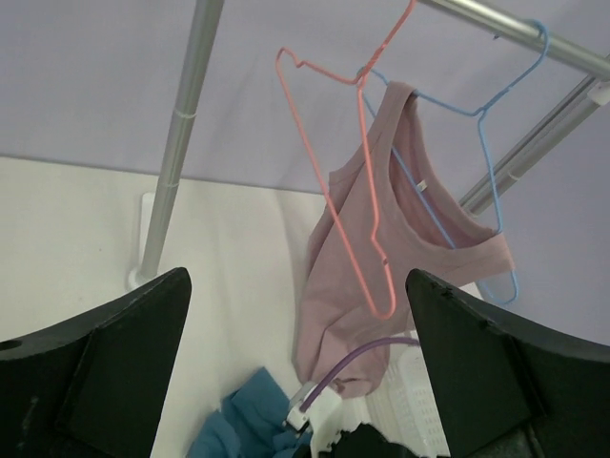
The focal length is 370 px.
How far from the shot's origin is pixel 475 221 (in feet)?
1.490

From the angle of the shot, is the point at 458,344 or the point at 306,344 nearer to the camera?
the point at 458,344

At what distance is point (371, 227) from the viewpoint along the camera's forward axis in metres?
0.585

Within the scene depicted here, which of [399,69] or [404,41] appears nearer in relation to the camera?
[404,41]

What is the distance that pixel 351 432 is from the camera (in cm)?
35.0

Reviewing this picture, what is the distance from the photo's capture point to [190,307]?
611 mm

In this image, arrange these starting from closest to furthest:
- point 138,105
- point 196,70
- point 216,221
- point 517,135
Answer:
1. point 196,70
2. point 138,105
3. point 216,221
4. point 517,135

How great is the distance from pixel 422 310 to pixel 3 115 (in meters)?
0.724

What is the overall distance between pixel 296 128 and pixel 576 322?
723 millimetres

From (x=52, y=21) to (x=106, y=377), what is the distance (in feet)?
1.943

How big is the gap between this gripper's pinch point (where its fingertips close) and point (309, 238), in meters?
0.585

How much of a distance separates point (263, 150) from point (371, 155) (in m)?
0.271

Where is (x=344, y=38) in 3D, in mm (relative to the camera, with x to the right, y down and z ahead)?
(62, -315, 601)

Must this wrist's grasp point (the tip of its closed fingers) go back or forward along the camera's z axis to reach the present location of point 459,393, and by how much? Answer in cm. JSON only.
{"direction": "back", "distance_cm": 4.5}

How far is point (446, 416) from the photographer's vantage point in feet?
0.377

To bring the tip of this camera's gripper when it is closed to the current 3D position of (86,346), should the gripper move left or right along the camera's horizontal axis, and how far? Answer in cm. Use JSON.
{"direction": "left", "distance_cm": 4.6}

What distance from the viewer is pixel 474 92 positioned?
0.751 m

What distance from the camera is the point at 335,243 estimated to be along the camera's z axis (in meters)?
0.640

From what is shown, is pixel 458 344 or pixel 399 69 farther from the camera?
pixel 399 69

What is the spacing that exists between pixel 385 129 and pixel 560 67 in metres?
0.483

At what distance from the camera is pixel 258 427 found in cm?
52.3

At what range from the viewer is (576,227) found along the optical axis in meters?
0.804

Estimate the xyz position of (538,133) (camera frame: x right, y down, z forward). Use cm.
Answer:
(54.9, -23.5, 87.2)

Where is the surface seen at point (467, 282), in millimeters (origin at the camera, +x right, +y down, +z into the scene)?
(202, 63, 464)

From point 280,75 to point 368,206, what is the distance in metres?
0.260

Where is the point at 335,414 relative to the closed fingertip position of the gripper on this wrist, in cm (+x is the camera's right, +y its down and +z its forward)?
(3.5, 18.3, 26.2)

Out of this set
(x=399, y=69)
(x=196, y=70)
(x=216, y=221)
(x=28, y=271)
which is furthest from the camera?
(x=216, y=221)
